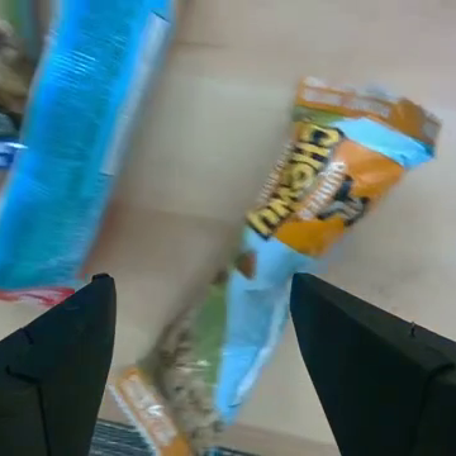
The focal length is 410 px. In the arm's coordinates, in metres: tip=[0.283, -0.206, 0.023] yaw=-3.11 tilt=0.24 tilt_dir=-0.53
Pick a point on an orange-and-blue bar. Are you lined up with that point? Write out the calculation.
Orange-and-blue bar: pixel (303, 241)
Where the gripper would land: (216, 286)
Error right in the picture ~ 0.021 m
Error up in the picture ~ 0.014 m
Picture right, in the arm's axes = (cos(yaw), sin(yaw)) = (cos(-3.11), sin(-3.11)) = (-1.000, -0.032)
Picture up, in the arm's axes = (-sin(yaw), cos(yaw)) = (0.032, -1.000)
Move = error right * picture right + error up * picture up = 0.021 * (-1.000, -0.032) + 0.014 * (0.032, -1.000) = (-0.021, -0.015) m
New position = tip + move = (0.283, -0.206) + (-0.021, -0.015) = (0.262, -0.221) m
Distance to move = sqrt((-0.021)**2 + (-0.015)**2) = 0.026 m
Lined up (within 0.02 m)? 0.026 >= 0.02, so no
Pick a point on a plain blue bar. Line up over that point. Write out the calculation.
Plain blue bar: pixel (75, 151)
Where the gripper would land: (216, 286)
Error right in the picture ~ -0.042 m
Error up in the picture ~ 0.036 m
Picture right, in the arm's axes = (cos(yaw), sin(yaw)) = (cos(-3.11), sin(-3.11)) = (-1.000, -0.032)
Picture up, in the arm's axes = (-sin(yaw), cos(yaw)) = (0.032, -1.000)
Move = error right * picture right + error up * picture up = -0.042 * (-1.000, -0.032) + 0.036 * (0.032, -1.000) = (0.043, -0.035) m
New position = tip + move = (0.283, -0.206) + (0.043, -0.035) = (0.326, -0.241) m
Distance to move = sqrt(0.043**2 + (-0.035)**2) = 0.055 m
Lined up to begin with (within 0.02 m)? 0.055 >= 0.02, so no
